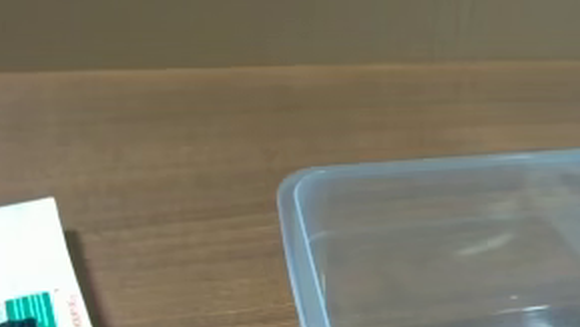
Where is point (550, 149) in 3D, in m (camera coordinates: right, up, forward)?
(0.210, 0.011, 0.505)

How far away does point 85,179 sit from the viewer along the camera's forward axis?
18.24 inches

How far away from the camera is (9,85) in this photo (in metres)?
0.584

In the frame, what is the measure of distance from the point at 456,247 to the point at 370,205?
0.058 metres

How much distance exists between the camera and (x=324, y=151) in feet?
1.634

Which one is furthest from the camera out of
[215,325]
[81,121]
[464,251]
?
[81,121]

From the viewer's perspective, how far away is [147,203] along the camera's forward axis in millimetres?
438

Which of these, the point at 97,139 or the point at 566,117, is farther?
the point at 566,117

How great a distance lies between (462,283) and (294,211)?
121mm

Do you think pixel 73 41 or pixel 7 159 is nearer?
pixel 7 159

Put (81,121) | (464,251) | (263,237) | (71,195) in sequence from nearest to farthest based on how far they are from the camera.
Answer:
(464,251) → (263,237) → (71,195) → (81,121)

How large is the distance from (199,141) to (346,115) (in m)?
0.124

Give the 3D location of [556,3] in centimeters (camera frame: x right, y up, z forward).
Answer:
(27.2, 16.3, 62.9)

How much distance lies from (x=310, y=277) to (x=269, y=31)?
1.352ft

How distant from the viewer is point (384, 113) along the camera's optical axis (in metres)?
0.552

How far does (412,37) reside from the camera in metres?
0.632

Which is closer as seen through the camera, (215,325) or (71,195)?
(215,325)

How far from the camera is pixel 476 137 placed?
0.520 m

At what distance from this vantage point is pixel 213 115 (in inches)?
21.39

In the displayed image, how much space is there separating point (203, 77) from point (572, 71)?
14.57 inches

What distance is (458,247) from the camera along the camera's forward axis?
0.320 metres

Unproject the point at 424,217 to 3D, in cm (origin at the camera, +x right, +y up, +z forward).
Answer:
(6.4, -2.5, 30.5)

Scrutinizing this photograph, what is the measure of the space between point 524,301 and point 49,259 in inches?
9.89
